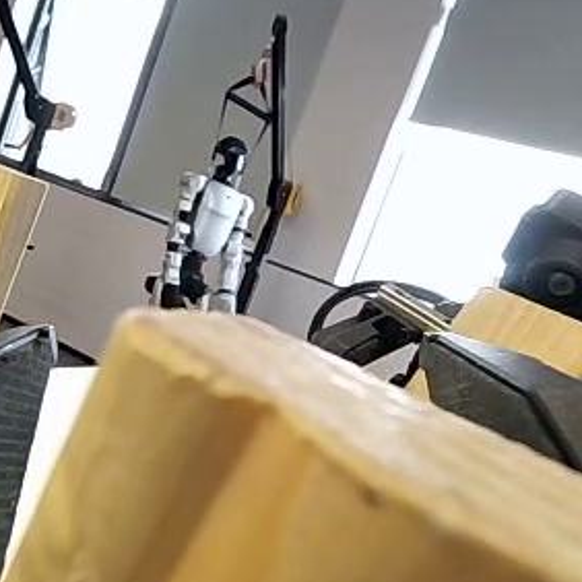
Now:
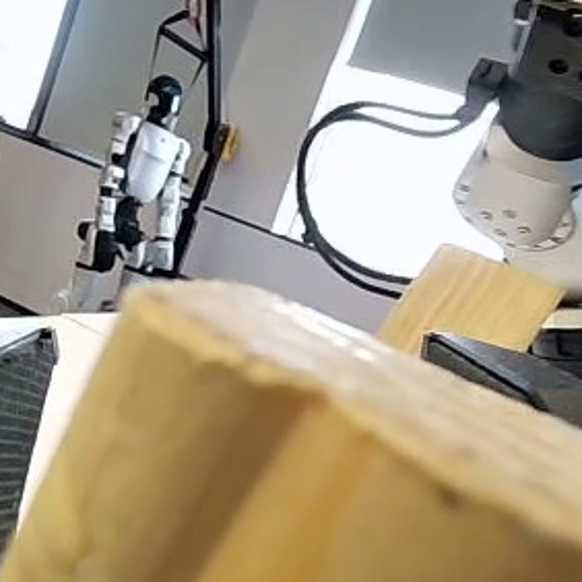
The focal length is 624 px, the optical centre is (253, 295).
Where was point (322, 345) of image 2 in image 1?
moved
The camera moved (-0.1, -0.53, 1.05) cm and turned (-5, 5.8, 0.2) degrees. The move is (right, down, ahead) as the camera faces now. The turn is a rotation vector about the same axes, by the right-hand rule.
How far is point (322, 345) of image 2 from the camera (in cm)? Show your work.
In image 1: it moved, so can't triangulate
Depth by eye ≈ 6.3 cm
